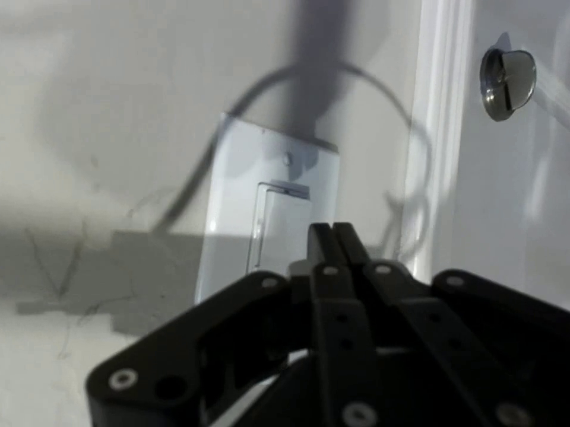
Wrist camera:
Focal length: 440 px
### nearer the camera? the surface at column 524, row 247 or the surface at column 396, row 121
The surface at column 396, row 121

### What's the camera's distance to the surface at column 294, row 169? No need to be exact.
22 centimeters

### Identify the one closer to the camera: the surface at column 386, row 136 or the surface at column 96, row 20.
The surface at column 96, row 20

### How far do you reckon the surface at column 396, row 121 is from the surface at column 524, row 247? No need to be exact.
25 centimeters

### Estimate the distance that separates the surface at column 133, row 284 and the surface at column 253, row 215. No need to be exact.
6 centimeters

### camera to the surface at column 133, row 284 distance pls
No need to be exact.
17 centimeters

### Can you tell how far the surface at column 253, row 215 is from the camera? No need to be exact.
21 centimeters

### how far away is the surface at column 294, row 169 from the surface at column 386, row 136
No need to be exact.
8 centimeters

